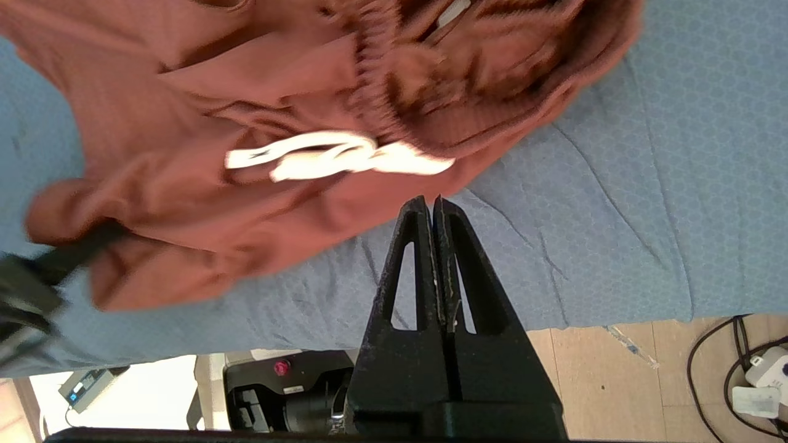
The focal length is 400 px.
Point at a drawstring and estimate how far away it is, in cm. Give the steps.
Position in the image: (338, 157)
Opposite edges: (338, 130), (340, 171)
Apparent span = sqrt((340 - 338)^2 + (171 - 130)^2) = 41 px
Physical span: about 2.7 cm
Depth = focal length * physical span / apparent span = 400 * 2.7 / 41 = 26.3 cm
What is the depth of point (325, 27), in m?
0.245
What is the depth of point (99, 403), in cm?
120.1
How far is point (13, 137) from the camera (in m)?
0.369
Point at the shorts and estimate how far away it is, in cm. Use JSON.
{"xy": [185, 185], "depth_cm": 29.8}
